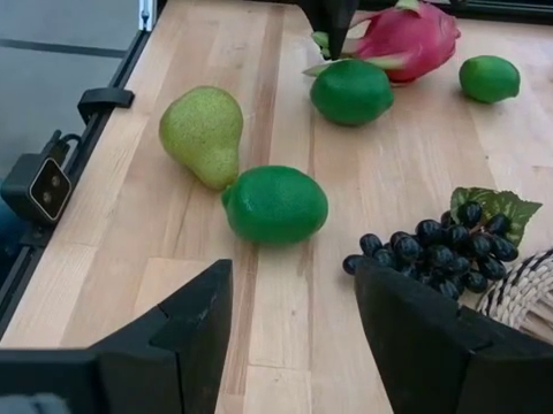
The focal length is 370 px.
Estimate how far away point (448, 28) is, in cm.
41.1
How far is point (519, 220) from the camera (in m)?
0.30
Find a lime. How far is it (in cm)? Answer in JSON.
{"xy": [350, 93], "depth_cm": 38.1}
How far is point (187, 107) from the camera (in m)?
0.32
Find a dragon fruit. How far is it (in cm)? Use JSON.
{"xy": [411, 41], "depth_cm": 40.6}
